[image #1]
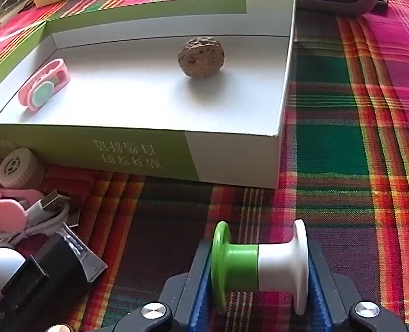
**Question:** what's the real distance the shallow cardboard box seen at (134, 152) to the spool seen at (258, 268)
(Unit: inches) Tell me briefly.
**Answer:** About 3.2 in.

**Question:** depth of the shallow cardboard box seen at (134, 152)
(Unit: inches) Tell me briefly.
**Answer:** Maybe 5.9 in.

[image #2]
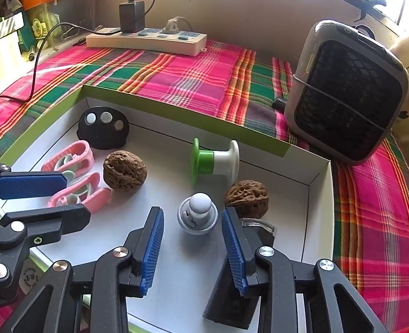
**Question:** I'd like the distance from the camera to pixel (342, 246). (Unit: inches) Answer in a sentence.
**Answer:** It's about 5.3 in away.

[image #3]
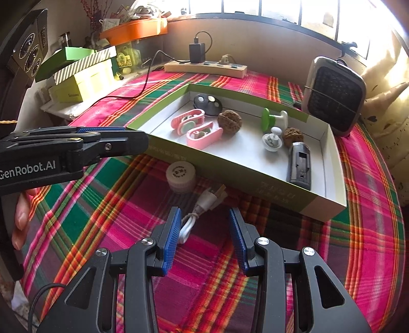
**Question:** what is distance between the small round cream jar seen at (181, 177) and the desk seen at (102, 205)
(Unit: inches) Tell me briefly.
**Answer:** Close to 3.6 in.

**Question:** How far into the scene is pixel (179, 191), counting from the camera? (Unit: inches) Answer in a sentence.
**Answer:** It's roughly 5.7 in from the lens.

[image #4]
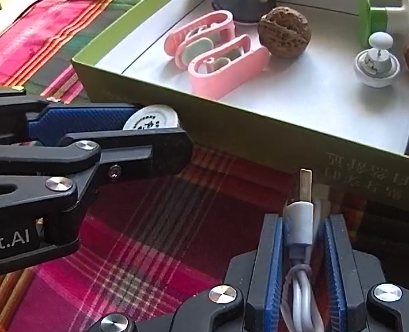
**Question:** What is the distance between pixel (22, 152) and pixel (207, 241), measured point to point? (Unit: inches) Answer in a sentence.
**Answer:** My estimate is 3.3 in.

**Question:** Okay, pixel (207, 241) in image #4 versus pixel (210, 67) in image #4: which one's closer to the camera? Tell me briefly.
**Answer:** Pixel (207, 241) in image #4.

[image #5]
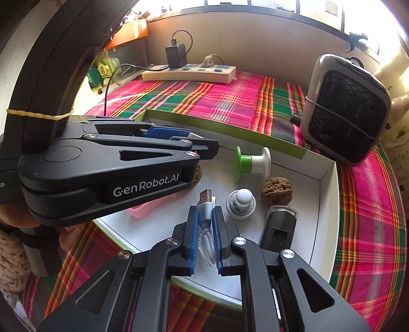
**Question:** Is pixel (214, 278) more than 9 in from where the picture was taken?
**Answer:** no

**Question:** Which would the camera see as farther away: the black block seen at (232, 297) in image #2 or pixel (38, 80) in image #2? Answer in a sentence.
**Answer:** It's pixel (38, 80) in image #2.

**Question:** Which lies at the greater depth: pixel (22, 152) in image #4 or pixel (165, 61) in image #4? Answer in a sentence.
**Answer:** It's pixel (165, 61) in image #4.

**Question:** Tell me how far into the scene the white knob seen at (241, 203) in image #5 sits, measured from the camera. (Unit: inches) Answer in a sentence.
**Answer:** That's 4.4 in.

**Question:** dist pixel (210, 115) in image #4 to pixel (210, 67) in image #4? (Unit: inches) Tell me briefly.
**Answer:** Roughly 2.1 in in a straight line.

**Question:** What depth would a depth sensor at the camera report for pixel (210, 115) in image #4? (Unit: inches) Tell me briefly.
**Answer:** About 5.9 in from the camera.

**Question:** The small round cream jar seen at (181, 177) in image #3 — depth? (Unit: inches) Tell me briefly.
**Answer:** Roughly 5.4 in.

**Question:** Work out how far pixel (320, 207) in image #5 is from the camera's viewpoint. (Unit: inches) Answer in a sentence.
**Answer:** It's about 5.0 in away.

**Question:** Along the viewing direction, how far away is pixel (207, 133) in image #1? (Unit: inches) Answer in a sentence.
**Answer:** It's roughly 5.0 in from the lens.

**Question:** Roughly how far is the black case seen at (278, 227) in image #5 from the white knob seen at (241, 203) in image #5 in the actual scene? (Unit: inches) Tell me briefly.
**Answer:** About 1.4 in apart.

